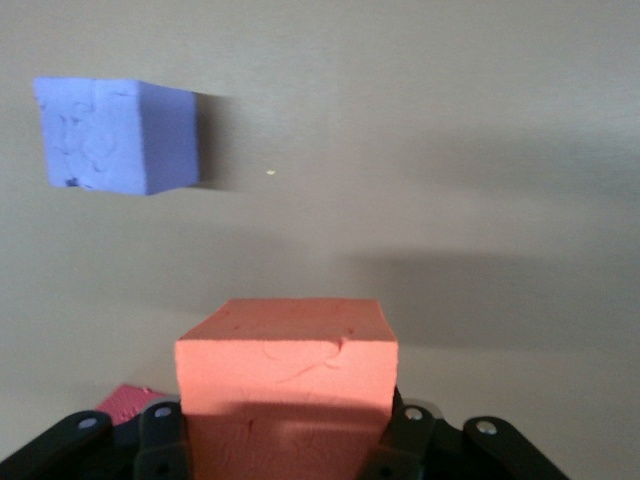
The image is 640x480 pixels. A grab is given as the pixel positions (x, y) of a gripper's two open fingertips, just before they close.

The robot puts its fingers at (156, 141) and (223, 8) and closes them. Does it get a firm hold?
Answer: No

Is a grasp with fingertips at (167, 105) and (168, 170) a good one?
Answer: No

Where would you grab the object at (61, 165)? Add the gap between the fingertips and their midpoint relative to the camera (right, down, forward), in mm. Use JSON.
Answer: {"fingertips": [[139, 61], [145, 203]], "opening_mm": 82, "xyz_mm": [-108, -64, 229]}

